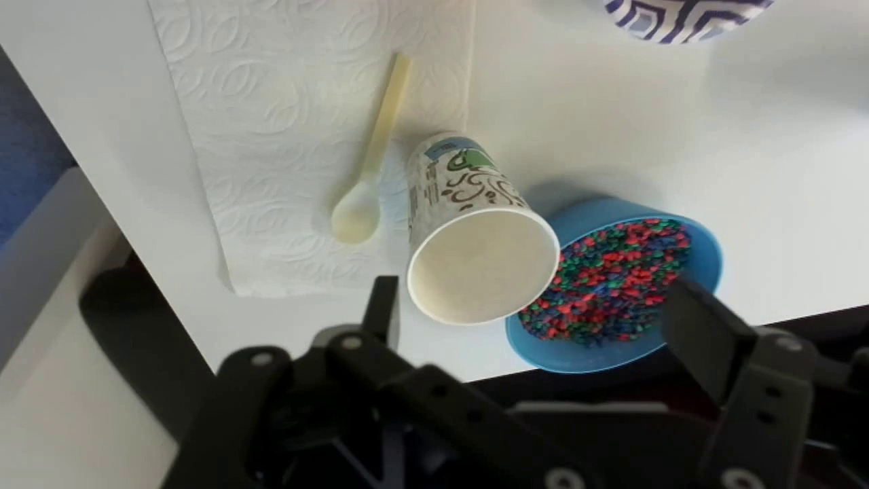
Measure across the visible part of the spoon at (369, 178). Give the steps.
Real size ~ 12.5 cm
Endpoints: (345, 242), (407, 84)
Size in the image = sqrt((407 - 345)**2 + (242 - 84)**2) = 170 px
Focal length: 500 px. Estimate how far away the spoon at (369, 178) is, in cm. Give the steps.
Distance from the camera = focal length * real size / size in the image = 500 * 12.5 / 170 = 36.8 cm
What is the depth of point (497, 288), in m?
0.285
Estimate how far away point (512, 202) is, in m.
0.247
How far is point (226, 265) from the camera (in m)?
0.384
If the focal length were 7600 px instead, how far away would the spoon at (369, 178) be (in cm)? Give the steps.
Distance from the camera = focal length * real size / size in the image = 7600 * 12.5 / 170 = 558.8 cm
